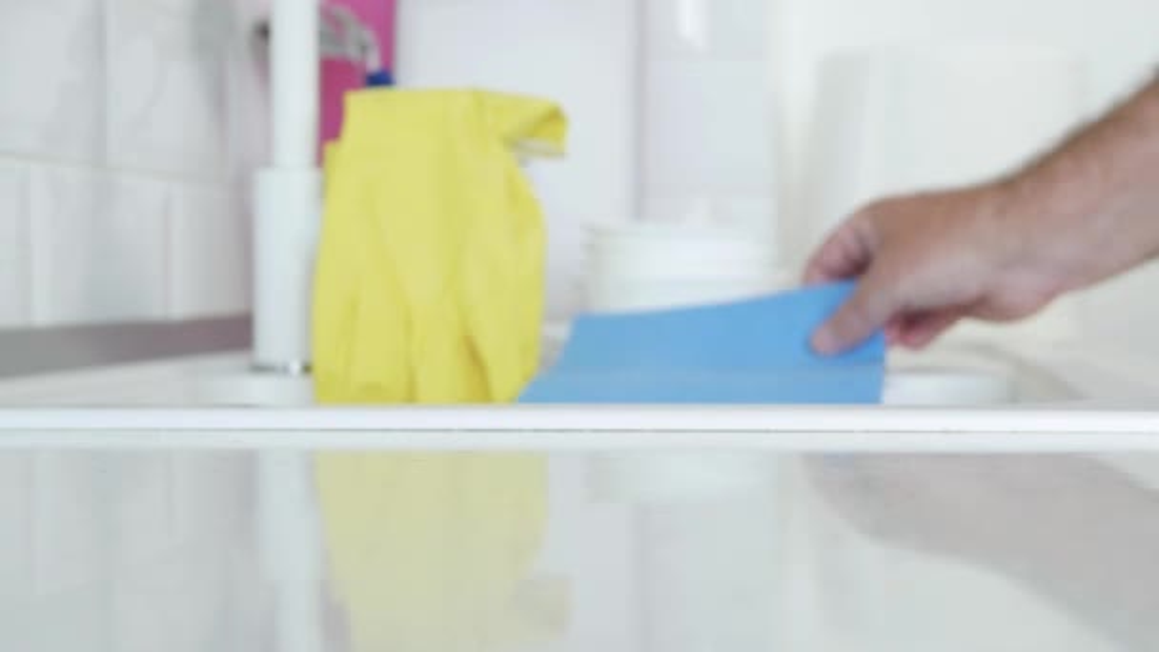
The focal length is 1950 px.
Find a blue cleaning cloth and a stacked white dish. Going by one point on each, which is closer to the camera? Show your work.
Blue cleaning cloth: at (715, 357), depth ≈ 110.2 cm
Stacked white dish: at (675, 265), depth ≈ 123.9 cm
Depths: 110.2 < 123.9
Answer: blue cleaning cloth
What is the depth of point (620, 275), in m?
1.255
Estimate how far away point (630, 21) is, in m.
1.613
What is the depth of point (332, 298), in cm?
115.9
